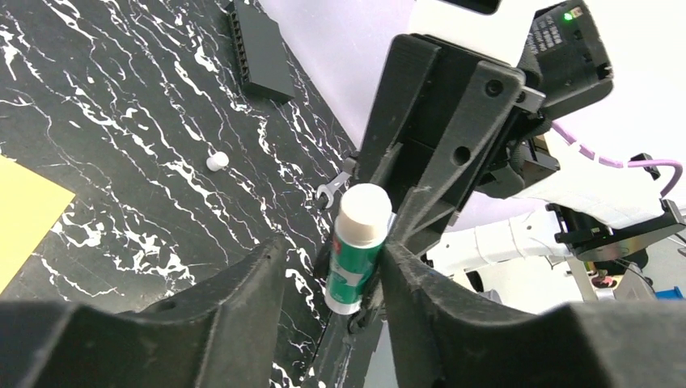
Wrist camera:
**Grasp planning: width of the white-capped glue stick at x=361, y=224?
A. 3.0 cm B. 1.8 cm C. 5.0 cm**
B

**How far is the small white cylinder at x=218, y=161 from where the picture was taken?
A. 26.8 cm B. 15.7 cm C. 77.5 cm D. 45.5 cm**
D

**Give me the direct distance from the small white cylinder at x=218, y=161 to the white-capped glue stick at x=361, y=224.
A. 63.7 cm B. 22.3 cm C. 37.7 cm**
C

